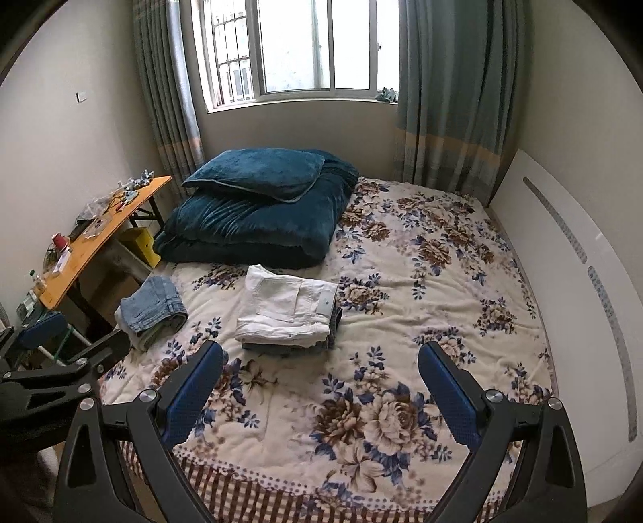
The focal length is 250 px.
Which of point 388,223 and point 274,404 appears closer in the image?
point 274,404

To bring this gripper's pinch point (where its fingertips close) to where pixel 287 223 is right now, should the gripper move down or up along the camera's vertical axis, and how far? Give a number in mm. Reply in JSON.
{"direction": "up", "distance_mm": 239}

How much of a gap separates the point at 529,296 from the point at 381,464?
1.00m

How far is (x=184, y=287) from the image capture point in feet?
3.27

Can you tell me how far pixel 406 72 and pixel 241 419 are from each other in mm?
1878

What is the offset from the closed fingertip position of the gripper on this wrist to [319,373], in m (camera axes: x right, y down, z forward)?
(0.002, 0.270, 0.614)

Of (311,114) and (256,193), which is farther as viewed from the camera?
(311,114)

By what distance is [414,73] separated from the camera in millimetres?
1053

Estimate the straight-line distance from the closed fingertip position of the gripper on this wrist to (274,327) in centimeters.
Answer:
60.1

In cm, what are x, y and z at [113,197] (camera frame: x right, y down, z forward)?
(-148.9, -56.2, 130.5)

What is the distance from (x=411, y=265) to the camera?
1.03 metres

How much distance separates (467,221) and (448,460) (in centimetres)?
121.0

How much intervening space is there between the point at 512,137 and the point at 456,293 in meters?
1.24

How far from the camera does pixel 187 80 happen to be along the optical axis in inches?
51.34

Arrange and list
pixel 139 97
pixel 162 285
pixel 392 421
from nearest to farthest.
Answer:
pixel 392 421 → pixel 162 285 → pixel 139 97

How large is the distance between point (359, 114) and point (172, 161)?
1.58m

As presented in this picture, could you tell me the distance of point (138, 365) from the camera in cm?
74.4

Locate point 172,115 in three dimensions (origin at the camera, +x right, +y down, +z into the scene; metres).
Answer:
(-1.159, -1.267, 1.445)

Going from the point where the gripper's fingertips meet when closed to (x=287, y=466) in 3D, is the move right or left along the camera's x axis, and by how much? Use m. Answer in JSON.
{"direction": "left", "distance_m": 0.087}

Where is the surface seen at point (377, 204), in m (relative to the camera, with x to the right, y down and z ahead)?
(0.326, -0.384, 1.322)

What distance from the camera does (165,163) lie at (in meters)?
1.80

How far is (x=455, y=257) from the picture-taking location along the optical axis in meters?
1.05

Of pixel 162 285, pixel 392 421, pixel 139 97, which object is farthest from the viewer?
pixel 139 97

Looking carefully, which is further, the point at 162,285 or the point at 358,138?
the point at 358,138

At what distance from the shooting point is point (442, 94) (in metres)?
1.10

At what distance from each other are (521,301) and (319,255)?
38.01 inches

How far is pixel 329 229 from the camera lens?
3.512 ft
